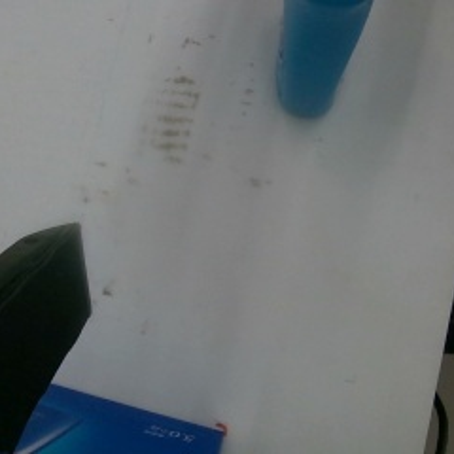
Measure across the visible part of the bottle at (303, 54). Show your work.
Actual size ≈ 4.2 cm
Edge pixels: (278, 52), (347, 60)
Apparent size = √((347 − 278)² + (60 − 52)²) = 69 px
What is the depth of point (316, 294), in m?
0.310
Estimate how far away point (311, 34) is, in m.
0.208
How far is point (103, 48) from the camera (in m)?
0.344
